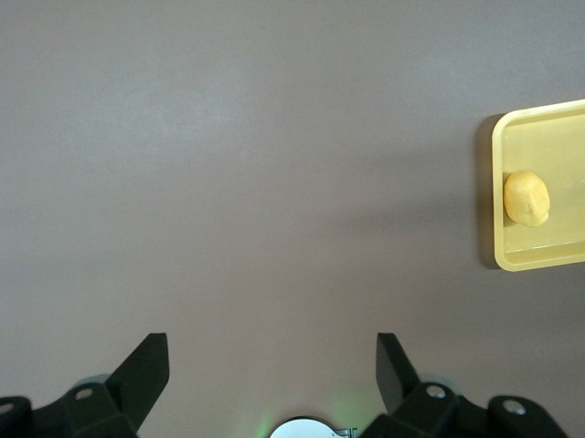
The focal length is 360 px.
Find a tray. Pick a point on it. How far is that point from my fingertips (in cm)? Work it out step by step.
Where the fingertips would meet: pixel (273, 356), depth ≈ 16.4 cm
Tray: pixel (541, 139), depth ≈ 56.1 cm
Forward = object depth − fingertip depth = 56.1 − 16.4 = 39.7 cm
Right of the fingertips ≈ 40.4 cm
Down from the fingertips ≈ -19.6 cm
Straight-line distance = √(forward² + right² + down²) = √(39.7² + 40.4² + (-19.6)²) = 59.9 cm
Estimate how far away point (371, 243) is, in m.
0.606
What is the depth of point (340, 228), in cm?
60.0
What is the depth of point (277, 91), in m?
0.550
